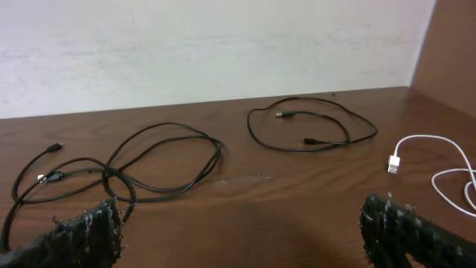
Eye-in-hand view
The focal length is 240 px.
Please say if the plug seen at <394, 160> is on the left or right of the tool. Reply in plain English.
The plug seen at <394, 160> is positioned to the gripper's right.
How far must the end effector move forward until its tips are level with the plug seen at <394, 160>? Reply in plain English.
In the pointing direction, the distance still to close between the jaws and the plug seen at <394, 160> is 24.1 cm.
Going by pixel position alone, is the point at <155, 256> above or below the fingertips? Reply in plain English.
In the photo, the point at <155, 256> is below the fingertips.
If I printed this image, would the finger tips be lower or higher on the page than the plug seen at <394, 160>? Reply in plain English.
The finger tips are lower in the image.
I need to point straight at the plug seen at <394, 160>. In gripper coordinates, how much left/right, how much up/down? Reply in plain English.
The in-plane displacement from the gripper axis to the plug seen at <394, 160> amounts to 23.7 cm to the right and 11.6 cm down.
